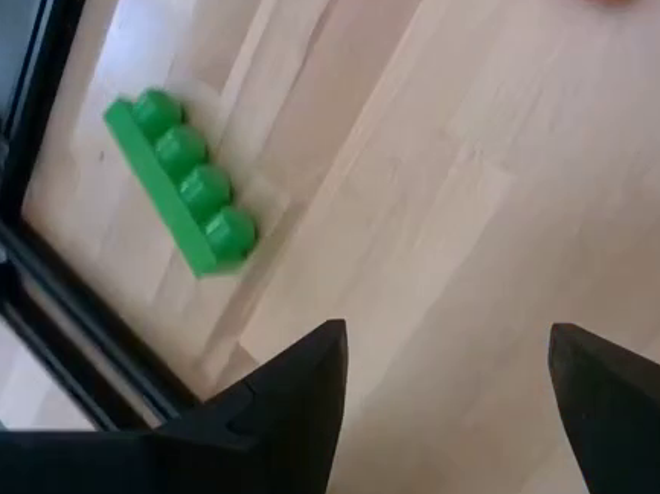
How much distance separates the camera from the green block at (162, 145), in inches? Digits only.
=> 11.9
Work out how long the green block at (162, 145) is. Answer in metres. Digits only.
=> 0.121
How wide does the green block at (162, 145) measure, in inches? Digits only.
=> 1.6
